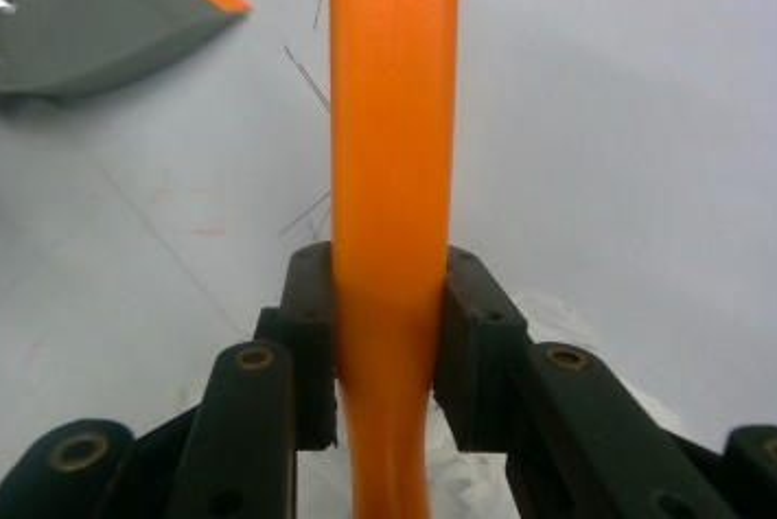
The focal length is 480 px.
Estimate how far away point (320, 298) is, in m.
0.083
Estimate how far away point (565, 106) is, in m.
0.218
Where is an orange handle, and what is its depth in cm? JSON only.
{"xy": [392, 29], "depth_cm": 7.8}
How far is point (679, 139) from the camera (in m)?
0.202
